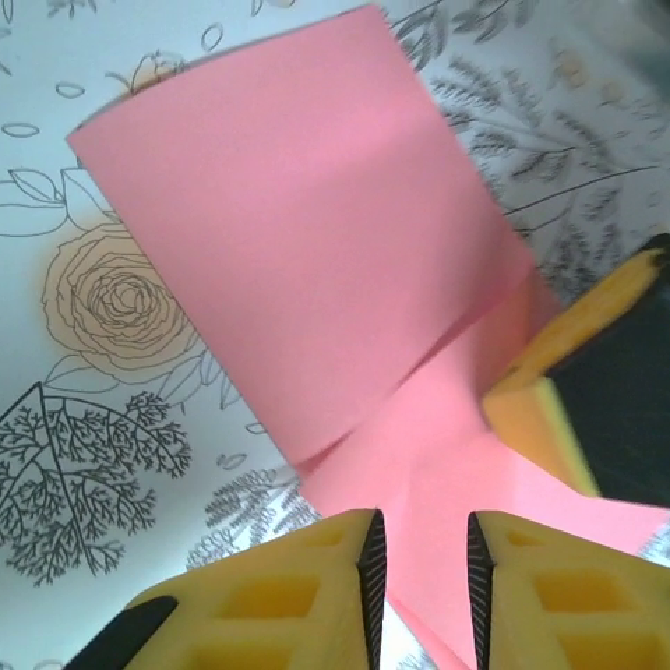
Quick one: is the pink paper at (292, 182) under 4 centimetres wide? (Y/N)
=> N
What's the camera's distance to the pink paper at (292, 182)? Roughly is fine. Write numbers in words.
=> Fifteen centimetres
